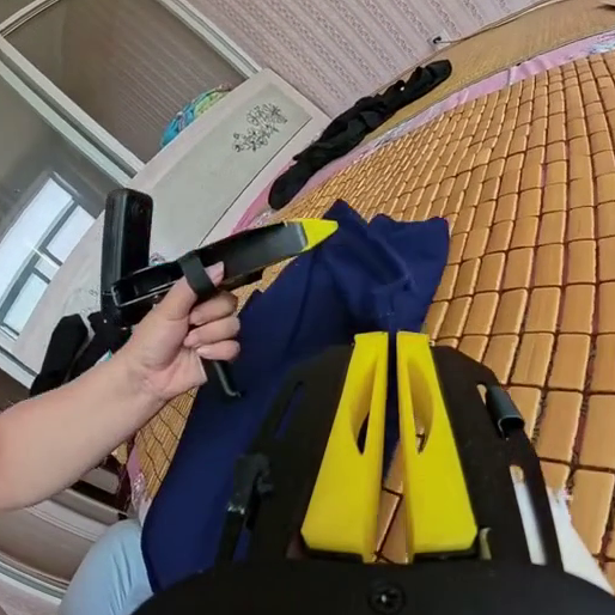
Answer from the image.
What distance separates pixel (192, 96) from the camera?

Around 1.656 meters.

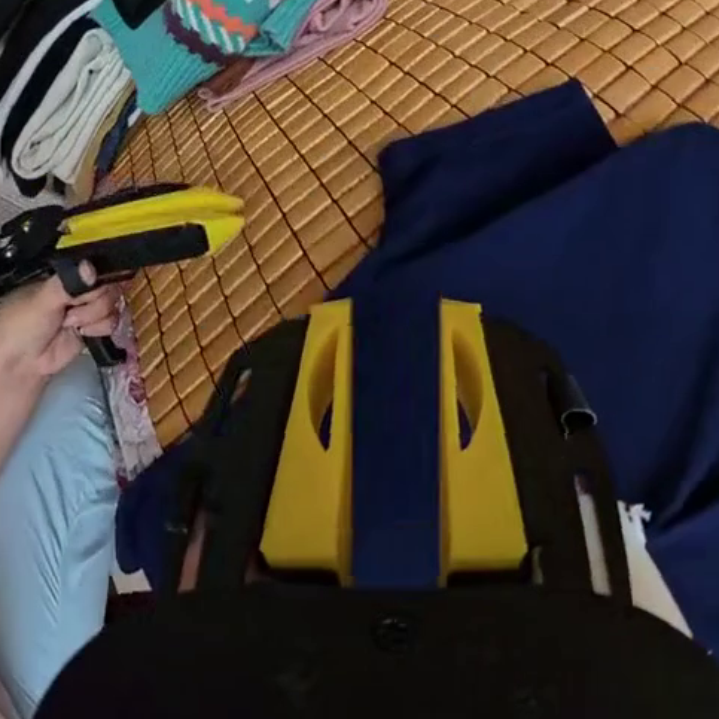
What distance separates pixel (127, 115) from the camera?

Around 0.478 meters.

